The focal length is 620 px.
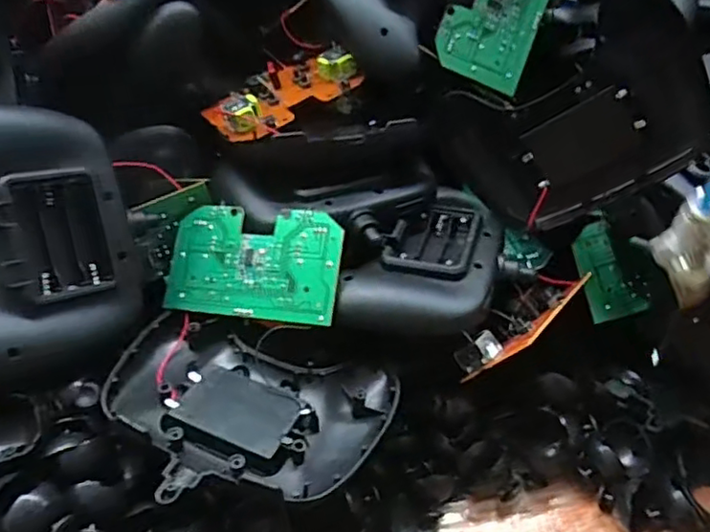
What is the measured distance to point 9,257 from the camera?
0.26 metres

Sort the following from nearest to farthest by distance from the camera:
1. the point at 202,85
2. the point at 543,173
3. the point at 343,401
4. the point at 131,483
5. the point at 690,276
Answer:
the point at 690,276 → the point at 131,483 → the point at 343,401 → the point at 543,173 → the point at 202,85

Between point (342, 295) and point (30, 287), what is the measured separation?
0.14 meters

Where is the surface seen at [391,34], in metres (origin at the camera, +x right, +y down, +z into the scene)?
(0.020, -0.128, 0.343)

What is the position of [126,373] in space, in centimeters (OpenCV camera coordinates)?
(-10.7, 5.1, 29.1)

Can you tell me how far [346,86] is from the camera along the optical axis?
350 mm

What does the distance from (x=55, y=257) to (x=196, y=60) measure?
14.7 cm

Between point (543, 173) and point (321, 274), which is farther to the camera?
point (543, 173)

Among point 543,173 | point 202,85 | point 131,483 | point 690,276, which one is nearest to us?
point 690,276

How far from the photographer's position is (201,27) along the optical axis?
1.164ft

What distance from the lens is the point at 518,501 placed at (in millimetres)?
310

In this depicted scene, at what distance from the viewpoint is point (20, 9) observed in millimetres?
362

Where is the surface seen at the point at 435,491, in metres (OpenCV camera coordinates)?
(0.039, 0.109, 0.298)

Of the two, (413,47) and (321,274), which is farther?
(413,47)

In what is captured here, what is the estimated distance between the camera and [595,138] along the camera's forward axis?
0.31m

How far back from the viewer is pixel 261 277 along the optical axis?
30.3cm

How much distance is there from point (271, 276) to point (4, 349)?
11.8 cm

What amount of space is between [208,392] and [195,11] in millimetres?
210

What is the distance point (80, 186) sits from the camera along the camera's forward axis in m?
0.29

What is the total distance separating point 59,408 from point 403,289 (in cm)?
16.6

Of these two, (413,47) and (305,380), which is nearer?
(305,380)

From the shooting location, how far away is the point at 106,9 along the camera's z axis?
0.32 metres

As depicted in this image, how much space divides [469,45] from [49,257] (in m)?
0.25
